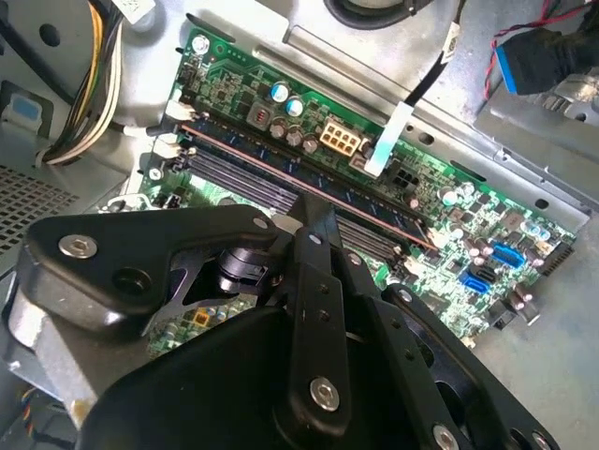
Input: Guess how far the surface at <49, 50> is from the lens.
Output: 7.3 inches
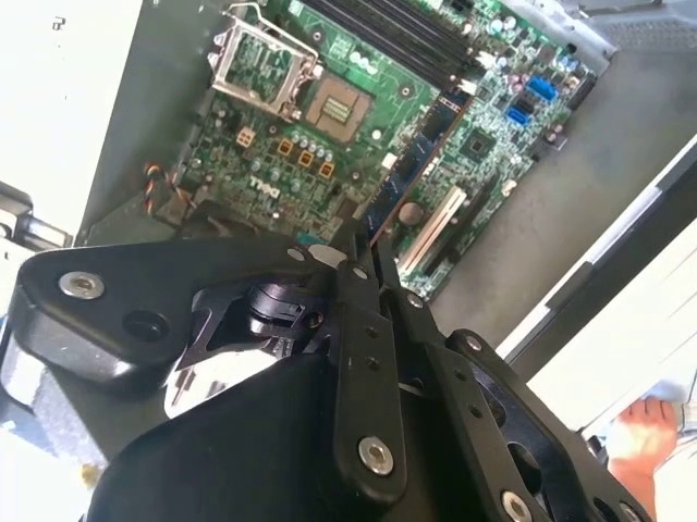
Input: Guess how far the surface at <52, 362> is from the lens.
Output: 2.6 inches
